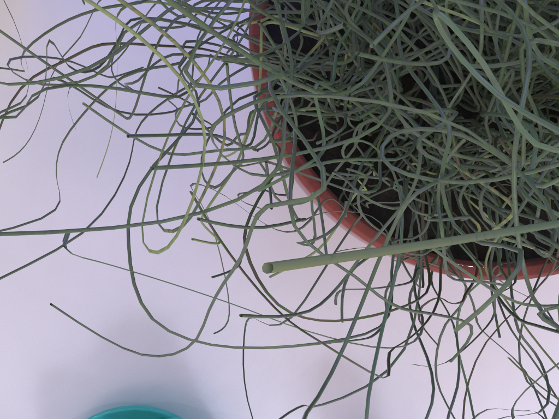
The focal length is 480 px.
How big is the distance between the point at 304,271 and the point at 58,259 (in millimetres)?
169

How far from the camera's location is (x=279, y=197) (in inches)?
13.1

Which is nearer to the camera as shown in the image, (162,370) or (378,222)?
(378,222)

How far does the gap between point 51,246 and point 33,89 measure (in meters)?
0.11

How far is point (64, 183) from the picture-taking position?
332 mm

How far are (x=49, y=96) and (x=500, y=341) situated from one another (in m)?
0.35

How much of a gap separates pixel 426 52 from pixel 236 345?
22 cm

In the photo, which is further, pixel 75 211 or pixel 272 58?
pixel 75 211

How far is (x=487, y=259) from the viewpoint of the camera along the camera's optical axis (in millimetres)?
217

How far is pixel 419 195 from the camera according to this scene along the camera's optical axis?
0.24 meters

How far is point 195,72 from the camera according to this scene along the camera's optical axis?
13.1 inches

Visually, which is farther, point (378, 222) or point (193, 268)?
point (193, 268)

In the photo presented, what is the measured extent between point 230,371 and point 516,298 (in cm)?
20

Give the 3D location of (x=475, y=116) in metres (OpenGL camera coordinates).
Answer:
(0.09, 0.04, -0.22)

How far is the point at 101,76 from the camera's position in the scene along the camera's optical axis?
1.09 ft

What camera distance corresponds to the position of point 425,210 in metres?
0.23

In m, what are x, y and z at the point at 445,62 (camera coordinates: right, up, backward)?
(0.08, 0.07, -0.23)

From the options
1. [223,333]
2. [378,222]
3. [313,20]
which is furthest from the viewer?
[223,333]

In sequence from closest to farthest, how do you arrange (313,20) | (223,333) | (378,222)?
(313,20)
(378,222)
(223,333)

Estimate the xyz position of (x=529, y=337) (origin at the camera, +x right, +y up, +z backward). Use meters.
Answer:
(0.17, -0.09, -0.33)

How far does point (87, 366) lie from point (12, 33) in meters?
0.23

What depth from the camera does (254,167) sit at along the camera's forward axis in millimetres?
331

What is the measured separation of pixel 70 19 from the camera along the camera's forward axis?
0.63ft
